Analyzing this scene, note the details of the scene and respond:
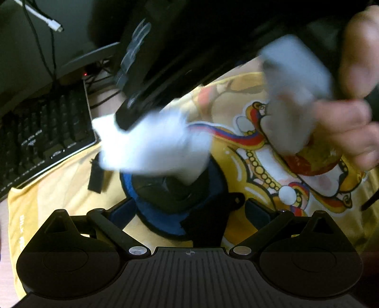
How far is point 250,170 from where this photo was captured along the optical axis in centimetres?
18.3

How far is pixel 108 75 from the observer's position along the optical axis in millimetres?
292

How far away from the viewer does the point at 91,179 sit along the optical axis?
16.6 cm

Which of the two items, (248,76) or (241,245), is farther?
(248,76)

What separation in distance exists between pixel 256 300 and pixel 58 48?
0.30 metres

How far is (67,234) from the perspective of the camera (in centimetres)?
5.8

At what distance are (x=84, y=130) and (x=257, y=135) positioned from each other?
22.3cm

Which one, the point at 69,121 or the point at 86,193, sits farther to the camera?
the point at 69,121

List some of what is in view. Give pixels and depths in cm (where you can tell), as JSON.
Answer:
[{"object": "round container", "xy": [175, 196], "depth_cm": 15.1}, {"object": "white tissue", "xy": [151, 147]}]

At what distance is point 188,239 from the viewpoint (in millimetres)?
140

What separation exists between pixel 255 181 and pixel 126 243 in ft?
0.47

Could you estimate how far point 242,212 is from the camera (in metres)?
0.16

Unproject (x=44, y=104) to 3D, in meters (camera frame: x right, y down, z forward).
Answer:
(-0.238, -0.083, 0.206)

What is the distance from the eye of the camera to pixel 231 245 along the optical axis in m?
0.14

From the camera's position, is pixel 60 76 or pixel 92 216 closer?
pixel 92 216

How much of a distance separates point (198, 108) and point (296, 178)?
6.24 inches

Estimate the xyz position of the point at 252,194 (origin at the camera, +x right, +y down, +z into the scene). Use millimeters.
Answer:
(61, 38, 167)

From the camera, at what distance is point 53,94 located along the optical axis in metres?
0.22
